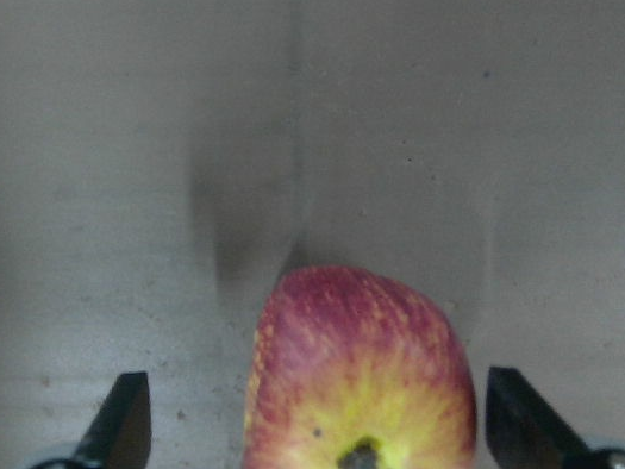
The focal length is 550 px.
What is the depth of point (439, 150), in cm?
18.3
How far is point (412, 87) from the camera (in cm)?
18.1
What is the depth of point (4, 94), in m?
0.180
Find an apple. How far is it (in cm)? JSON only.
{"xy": [360, 383], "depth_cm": 12.4}
